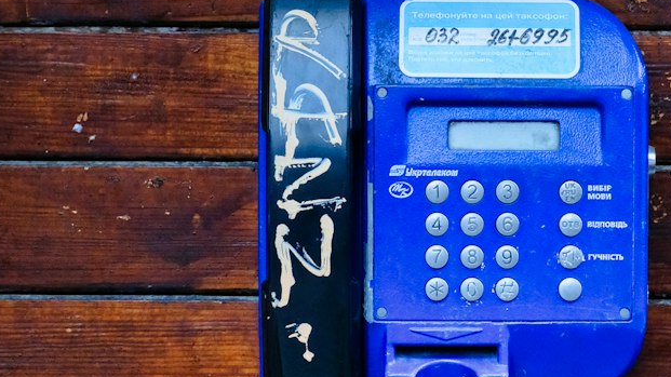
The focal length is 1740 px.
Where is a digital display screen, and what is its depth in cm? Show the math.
Pixel: (504, 134)
Endpoints: (448, 136), (559, 134)
Size in pixels = sqrt((559 - 448)^2 + (136 - 134)^2) = 111 px
Actual size: about 5.7 cm
Depth = focal length * actual size / size in pixels = 1740 * 5.7 / 111 = 89.4 cm
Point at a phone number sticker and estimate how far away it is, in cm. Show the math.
Pixel: (488, 37)
Endpoints: (400, 37), (579, 39)
Size in pixels = sqrt((579 - 400)^2 + (39 - 37)^2) = 179 px
Actual size: about 9.4 cm
Depth = focal length * actual size / size in pixels = 1740 * 9.4 / 179 = 91.4 cm
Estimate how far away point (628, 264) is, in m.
0.908
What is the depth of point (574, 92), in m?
0.911
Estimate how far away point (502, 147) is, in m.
0.906
